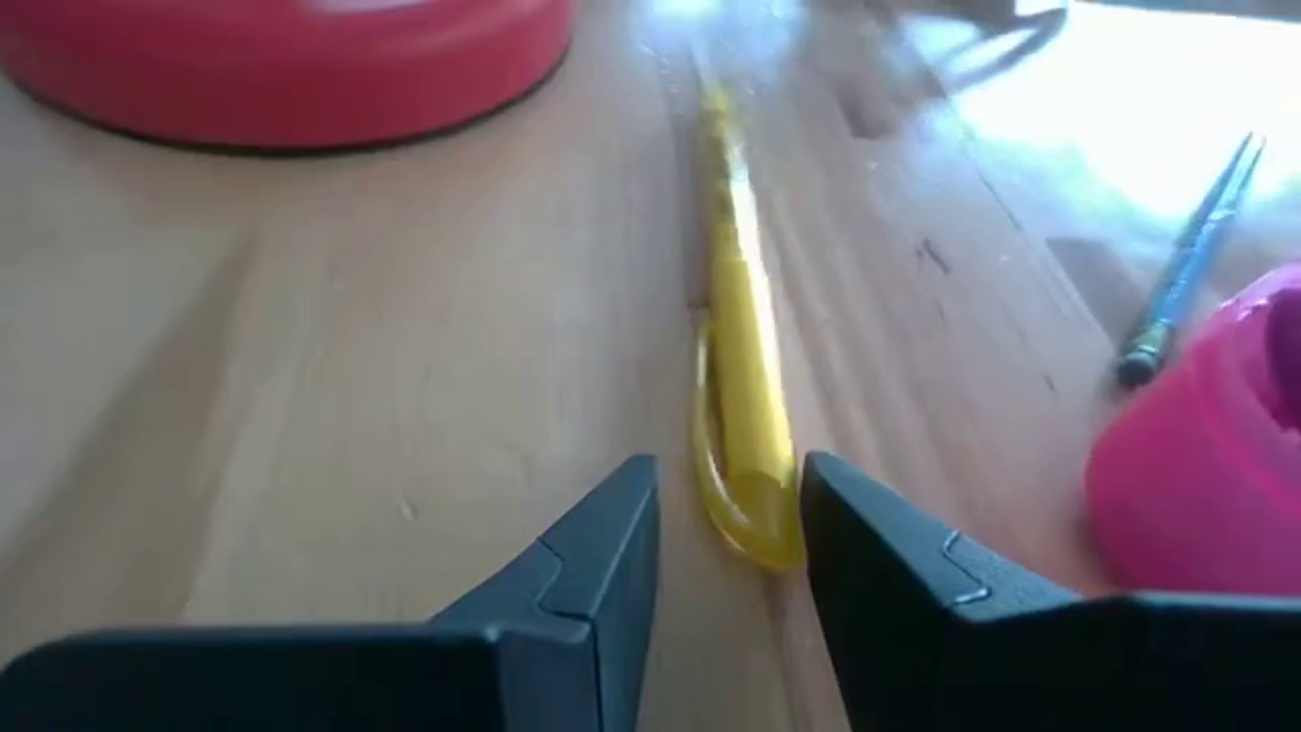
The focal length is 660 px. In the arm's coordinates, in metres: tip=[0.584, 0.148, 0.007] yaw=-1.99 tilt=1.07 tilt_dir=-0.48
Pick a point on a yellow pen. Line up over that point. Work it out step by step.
Yellow pen: at (747, 480)
Going straight down, the gripper lands at: (724, 480)
Offset right in the picture: about 0.003 m
Offset up in the picture: about -0.003 m
Picture right, in the arm's axes = (cos(yaw), sin(yaw)) = (cos(-1.99), sin(-1.99)) = (-0.407, -0.913)
Picture up, in the arm's axes = (-sin(yaw), cos(yaw)) = (0.913, -0.407)
Move = offset right * picture right + offset up * picture up = 0.003 * (-0.407, -0.913) + (-0.003) * (0.913, -0.407) = (-0.004, -0.002) m
New position = tip + move = (0.584, 0.148) + (-0.004, -0.002) = (0.580, 0.146) m
Distance to move = sqrt((-0.004)^2 + (-0.002)^2) = 0.004 m
Lined up before the move (within 0.02 m)? 0.004 < 0.02, so yes
